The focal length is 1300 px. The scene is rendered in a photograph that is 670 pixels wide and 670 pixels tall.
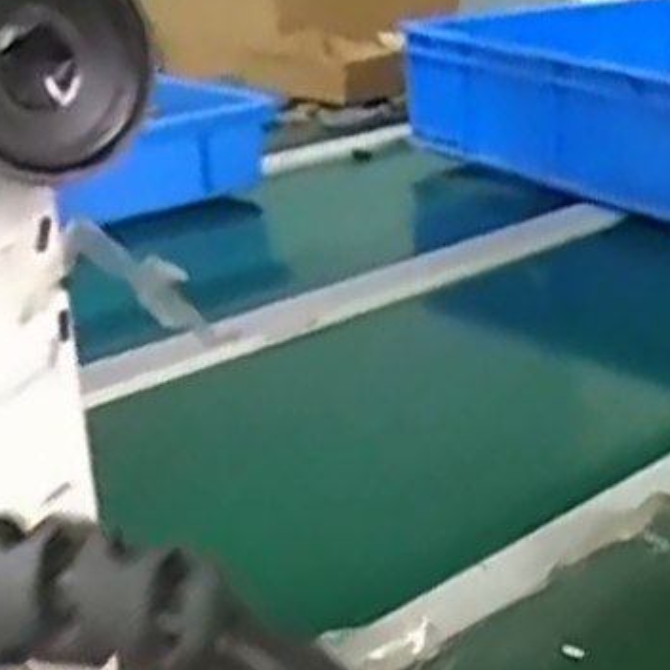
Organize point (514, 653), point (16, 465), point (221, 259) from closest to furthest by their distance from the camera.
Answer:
point (16, 465)
point (514, 653)
point (221, 259)

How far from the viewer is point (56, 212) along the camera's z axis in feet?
1.17

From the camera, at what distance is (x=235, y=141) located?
3.771 feet

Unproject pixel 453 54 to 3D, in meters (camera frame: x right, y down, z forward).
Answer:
(0.111, -0.260, 1.227)

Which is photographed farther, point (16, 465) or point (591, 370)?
point (591, 370)

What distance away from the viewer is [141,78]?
327 millimetres

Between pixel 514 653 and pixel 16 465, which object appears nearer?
pixel 16 465

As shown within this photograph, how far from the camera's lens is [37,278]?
0.36 metres

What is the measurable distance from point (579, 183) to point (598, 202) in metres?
0.02

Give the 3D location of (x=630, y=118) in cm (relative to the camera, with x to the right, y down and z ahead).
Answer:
(24.0, -17.6, 105.1)

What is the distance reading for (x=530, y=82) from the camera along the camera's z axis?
1.16 meters

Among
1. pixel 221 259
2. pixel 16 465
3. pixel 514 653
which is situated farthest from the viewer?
pixel 221 259

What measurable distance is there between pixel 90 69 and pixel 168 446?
3.805ft

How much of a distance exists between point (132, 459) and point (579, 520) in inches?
37.61

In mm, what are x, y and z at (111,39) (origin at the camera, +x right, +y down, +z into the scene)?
(-52, -70, 325)

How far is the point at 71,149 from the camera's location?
0.32 m

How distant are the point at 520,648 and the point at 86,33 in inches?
11.96

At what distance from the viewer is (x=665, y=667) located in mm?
497

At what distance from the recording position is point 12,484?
1.200 ft

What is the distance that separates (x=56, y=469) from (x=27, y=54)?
11.6cm

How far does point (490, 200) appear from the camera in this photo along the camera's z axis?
48.35 inches

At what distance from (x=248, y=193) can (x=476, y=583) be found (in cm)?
66.6
